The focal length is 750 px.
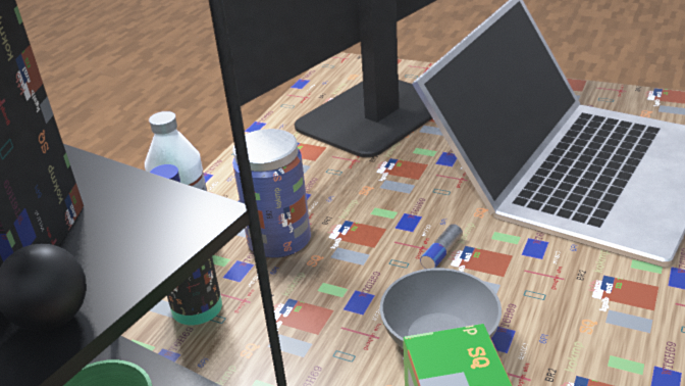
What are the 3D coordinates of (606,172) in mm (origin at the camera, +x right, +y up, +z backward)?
(347, 27, -1006)

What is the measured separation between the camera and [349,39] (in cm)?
109.2

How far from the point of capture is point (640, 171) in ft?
3.294

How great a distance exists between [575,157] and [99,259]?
2.357 feet

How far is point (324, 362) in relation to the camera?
0.777 meters

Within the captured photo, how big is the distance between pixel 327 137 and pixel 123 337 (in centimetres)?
46.6

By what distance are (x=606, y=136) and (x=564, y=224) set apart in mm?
222

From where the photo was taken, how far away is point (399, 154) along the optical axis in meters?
1.104

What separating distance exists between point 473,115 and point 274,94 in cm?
195.6

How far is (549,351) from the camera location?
769 mm

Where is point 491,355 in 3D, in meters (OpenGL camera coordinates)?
(0.107, -0.117, -0.539)

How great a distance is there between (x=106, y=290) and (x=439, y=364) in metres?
0.238

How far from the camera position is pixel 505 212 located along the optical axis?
94.9cm

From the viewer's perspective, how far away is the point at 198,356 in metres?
0.794

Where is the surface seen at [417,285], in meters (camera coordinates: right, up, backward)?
(0.082, -0.101, -0.821)

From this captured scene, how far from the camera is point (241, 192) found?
88.2 centimetres

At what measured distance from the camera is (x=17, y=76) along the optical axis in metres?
0.487
